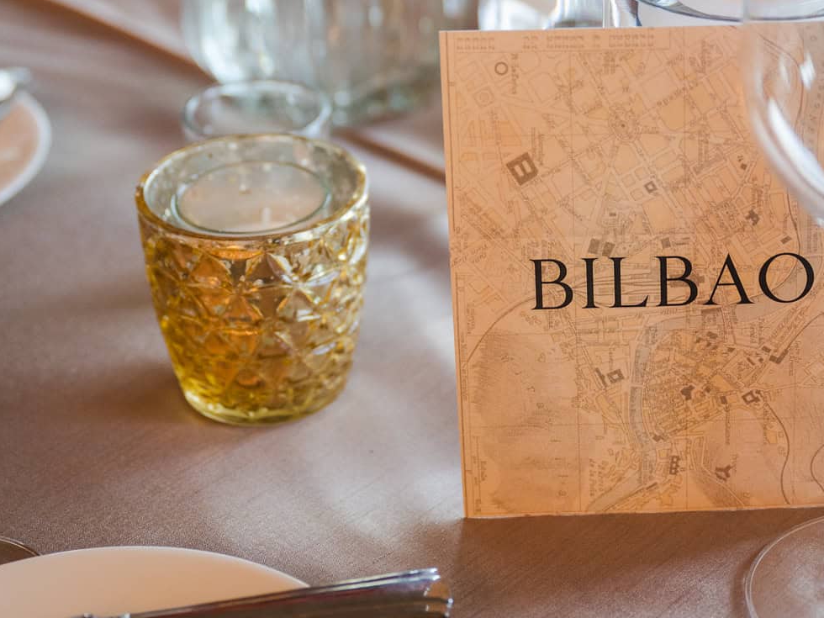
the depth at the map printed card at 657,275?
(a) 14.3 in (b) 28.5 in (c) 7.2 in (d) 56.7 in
(b) 28.5 in
